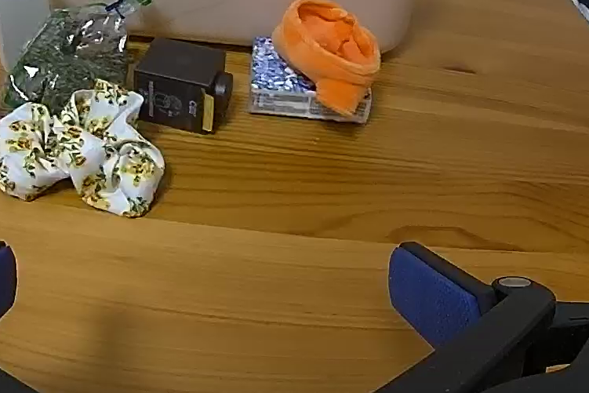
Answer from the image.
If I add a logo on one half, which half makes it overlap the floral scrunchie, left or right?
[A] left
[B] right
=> A
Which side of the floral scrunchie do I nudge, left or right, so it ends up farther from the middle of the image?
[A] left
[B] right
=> B
